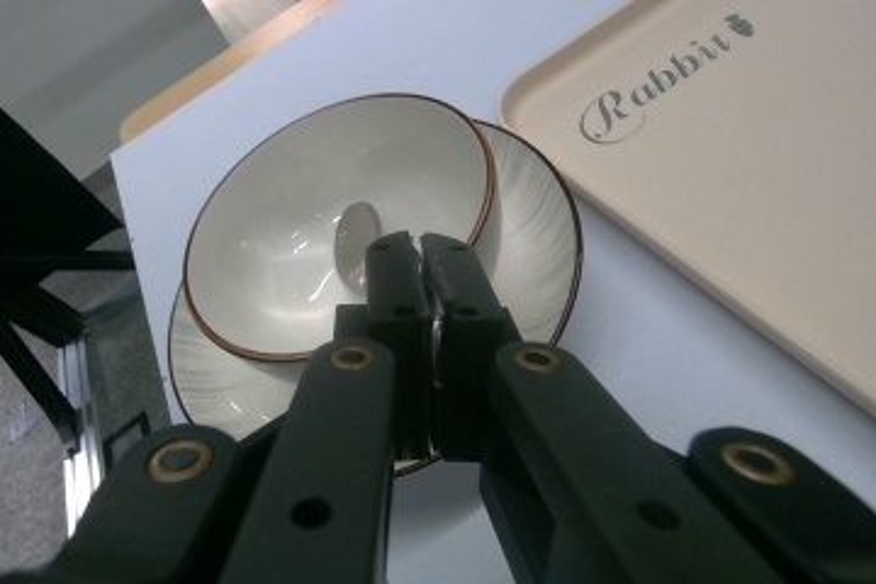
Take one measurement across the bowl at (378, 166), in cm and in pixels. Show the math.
Actual size ≈ 11.6 cm
Edges: (193, 310), (472, 122)
Size in the image = √((472 − 193)² + (310 − 122)²) = 336 px
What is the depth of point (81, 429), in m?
1.235
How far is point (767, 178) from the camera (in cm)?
20.8
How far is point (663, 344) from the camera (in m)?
0.189
